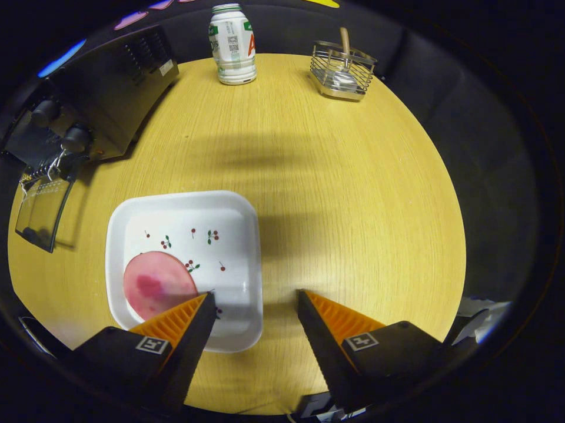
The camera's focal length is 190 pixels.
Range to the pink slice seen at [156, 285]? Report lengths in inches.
5.7 inches
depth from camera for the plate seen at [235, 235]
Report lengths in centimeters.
17.3 centimeters
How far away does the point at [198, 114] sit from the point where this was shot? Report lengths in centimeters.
22.1 centimeters
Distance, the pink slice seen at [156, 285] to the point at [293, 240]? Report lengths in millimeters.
146 millimeters
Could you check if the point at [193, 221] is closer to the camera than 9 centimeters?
No
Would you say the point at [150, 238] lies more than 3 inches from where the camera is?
Yes
